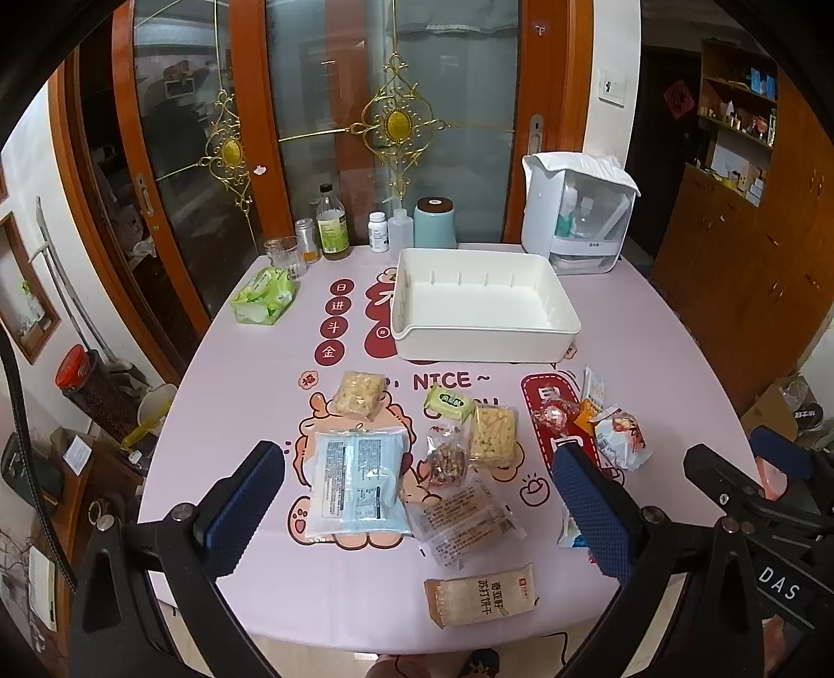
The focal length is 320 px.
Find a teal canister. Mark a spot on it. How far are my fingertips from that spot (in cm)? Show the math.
Where the fingertips would meet: at (414, 437), depth ≈ 13.1 cm
Teal canister: at (434, 221), depth ≈ 71.8 cm
Forward = object depth − fingertip depth = 71.8 − 13.1 = 58.7 cm
Right of the fingertips ≈ 4.8 cm
Down from the fingertips ≈ -34.8 cm
Total distance = √(forward² + right² + down²) = √(58.7² + 4.8² + (-34.8)²) = 68.4 cm
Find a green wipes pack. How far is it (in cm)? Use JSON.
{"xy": [264, 294], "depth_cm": 63.1}
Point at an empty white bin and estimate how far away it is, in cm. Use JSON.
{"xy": [482, 307], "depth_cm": 65.4}
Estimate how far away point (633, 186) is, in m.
0.568
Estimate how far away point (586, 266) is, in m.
0.730
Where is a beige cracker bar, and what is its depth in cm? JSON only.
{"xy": [479, 599], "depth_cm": 28.4}
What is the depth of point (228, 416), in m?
0.472
